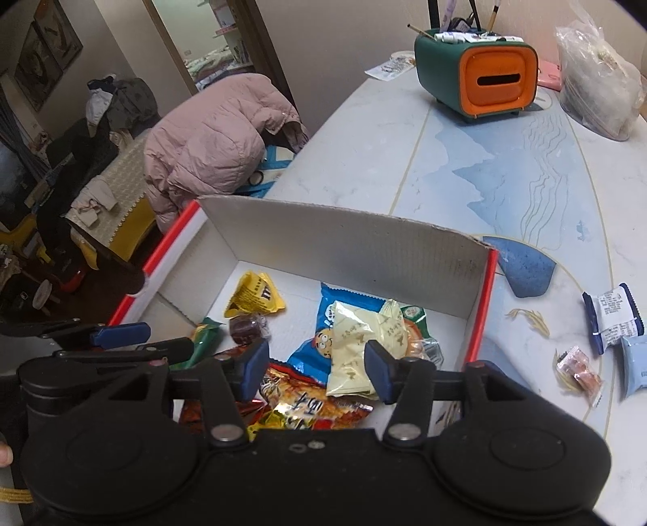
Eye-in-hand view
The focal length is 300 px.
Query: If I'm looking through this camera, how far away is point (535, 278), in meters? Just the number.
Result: 0.253
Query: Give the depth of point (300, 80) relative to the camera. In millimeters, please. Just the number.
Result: 1013
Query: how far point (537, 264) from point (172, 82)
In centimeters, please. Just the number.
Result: 210.4
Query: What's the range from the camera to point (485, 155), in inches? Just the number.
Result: 14.5
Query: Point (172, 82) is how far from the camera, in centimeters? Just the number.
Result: 149.4
